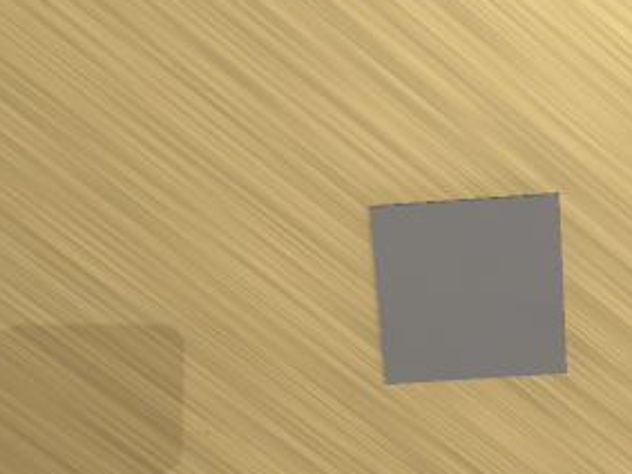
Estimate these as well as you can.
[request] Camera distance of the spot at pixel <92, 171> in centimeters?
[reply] 26.2 cm
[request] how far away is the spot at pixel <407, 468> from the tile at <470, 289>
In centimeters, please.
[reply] 5.3 cm
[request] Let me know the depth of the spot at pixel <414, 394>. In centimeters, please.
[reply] 26.5 cm
